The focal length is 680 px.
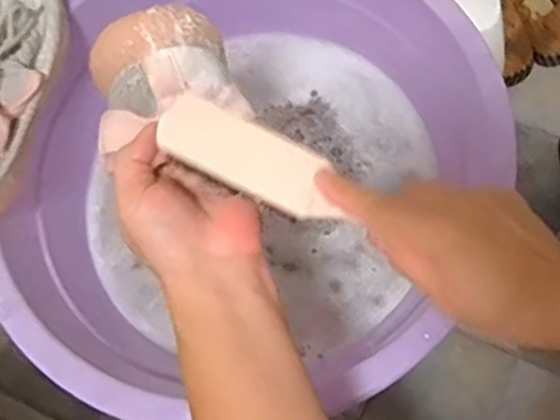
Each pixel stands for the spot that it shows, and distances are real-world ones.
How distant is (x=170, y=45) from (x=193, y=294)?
0.148 m

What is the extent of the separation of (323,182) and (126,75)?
0.132 metres

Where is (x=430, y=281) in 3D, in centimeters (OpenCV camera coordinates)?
(8.1, 3.8, 36.4)

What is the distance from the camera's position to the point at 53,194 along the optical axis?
0.648 m

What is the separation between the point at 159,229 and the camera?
382mm

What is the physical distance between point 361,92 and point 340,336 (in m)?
0.253

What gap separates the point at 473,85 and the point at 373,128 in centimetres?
14.2

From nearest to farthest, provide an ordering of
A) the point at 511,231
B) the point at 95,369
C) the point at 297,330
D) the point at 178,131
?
the point at 511,231
the point at 178,131
the point at 95,369
the point at 297,330

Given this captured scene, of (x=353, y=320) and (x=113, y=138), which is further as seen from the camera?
(x=353, y=320)

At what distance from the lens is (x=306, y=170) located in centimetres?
39.2

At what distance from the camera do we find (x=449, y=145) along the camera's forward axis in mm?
643

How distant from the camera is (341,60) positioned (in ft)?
2.377

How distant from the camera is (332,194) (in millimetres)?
383

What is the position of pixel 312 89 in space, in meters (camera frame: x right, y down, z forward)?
(0.035, -0.129, 0.723)

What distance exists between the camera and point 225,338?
36.4cm

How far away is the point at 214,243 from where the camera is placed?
0.386 m

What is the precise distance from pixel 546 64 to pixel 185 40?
64.1 centimetres

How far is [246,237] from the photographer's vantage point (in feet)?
1.287

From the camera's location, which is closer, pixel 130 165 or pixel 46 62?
pixel 130 165

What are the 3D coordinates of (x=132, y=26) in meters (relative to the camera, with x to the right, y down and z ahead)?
(-0.088, -0.110, 0.410)

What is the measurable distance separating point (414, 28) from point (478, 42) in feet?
0.250

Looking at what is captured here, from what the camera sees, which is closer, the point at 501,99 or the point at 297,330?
the point at 501,99

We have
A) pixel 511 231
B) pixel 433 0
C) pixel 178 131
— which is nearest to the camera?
pixel 511 231
